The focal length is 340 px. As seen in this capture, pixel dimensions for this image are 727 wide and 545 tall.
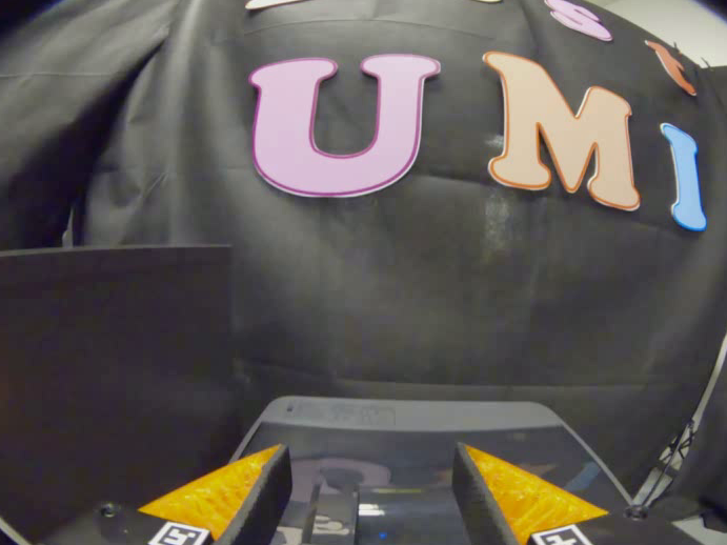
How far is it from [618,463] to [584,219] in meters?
0.679

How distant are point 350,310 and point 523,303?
275mm

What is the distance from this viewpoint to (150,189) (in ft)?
1.661

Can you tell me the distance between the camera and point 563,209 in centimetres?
48.4

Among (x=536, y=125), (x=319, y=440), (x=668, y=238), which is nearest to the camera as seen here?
(x=319, y=440)

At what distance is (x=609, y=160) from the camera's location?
462 millimetres

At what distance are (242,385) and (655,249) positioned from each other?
836 millimetres

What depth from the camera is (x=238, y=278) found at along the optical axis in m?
0.534

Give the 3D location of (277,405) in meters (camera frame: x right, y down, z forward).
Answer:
(-0.107, 0.180, 0.377)

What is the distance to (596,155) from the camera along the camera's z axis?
462 mm

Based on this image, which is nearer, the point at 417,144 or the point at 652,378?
the point at 417,144

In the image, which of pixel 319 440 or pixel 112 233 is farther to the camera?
pixel 112 233

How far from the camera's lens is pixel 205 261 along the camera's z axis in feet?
0.914

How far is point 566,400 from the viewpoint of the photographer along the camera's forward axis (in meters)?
0.522

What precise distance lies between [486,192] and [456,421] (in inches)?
14.56

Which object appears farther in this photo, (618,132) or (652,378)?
(652,378)

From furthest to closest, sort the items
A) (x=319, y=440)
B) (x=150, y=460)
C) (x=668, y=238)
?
1. (x=668, y=238)
2. (x=319, y=440)
3. (x=150, y=460)

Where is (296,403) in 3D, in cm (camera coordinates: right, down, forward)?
(-8.6, 18.1, 38.9)

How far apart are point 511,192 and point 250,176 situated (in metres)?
0.404

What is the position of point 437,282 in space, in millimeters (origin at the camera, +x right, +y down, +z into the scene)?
(110, 16, 509)

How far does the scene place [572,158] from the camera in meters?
0.458

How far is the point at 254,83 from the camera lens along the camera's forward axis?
1.593 ft

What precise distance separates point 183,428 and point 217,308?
13.2cm
